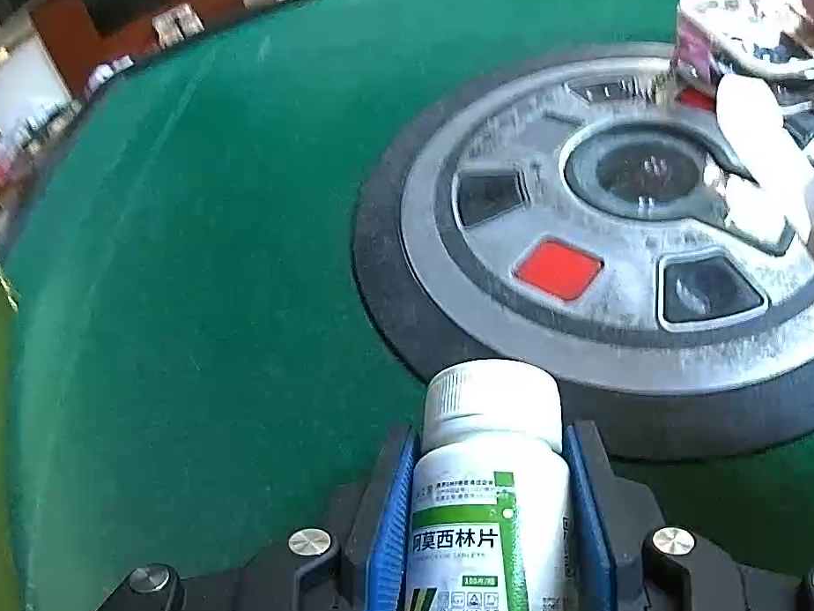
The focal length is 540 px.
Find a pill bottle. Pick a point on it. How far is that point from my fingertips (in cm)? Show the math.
Where the fingertips would meet: at (485, 445), depth ≈ 13.1 cm
Pill bottle: at (492, 514), depth ≈ 8.5 cm
Ahead = object depth − fingertip depth = 8.5 − 13.1 = -4.6 cm
Right of the fingertips ≈ 0.1 cm
Down from the fingertips ≈ 0.0 cm
Straight-line distance = √(ahead² + right² + down²) = √((-4.6)² + 0.1² + 0.0²) = 4.6 cm
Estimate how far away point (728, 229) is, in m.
0.175
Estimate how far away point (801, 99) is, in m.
0.201
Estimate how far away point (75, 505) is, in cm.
14.7
